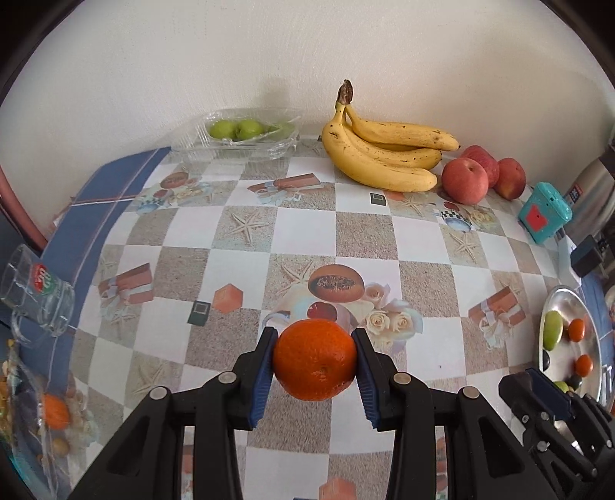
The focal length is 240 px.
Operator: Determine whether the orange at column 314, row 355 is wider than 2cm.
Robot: Yep.
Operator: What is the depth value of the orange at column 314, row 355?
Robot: 8.7cm.
